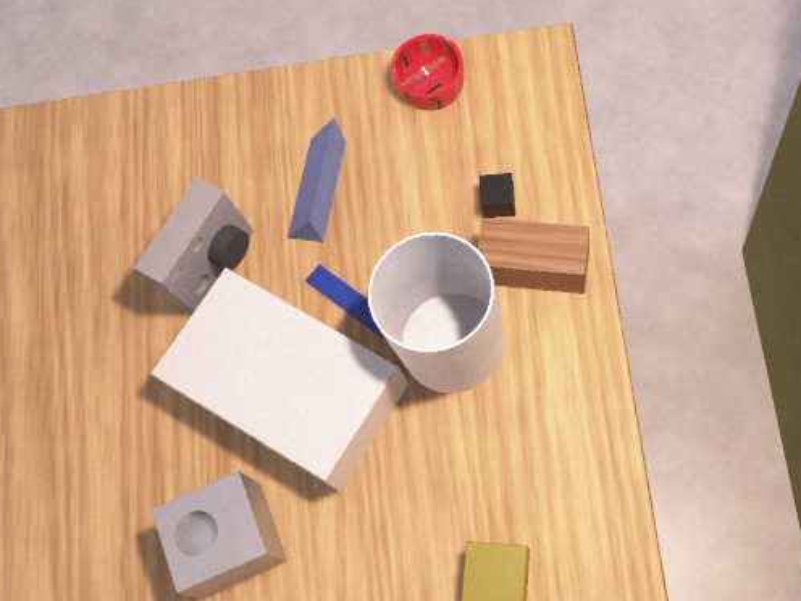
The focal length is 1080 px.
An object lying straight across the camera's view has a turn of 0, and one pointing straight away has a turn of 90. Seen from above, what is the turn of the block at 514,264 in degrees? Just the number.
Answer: 9
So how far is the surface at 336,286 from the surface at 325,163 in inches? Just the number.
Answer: 4.5
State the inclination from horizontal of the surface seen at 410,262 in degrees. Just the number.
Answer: 89
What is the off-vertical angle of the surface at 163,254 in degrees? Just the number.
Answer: 90
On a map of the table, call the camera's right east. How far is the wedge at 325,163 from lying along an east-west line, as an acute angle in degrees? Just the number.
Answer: 79
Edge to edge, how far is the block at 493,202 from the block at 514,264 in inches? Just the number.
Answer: 0.8
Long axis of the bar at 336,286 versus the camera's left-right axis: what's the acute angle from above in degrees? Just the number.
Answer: 39
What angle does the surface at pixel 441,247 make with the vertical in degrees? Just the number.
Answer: 1
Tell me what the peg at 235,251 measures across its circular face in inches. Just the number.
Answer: 1.6
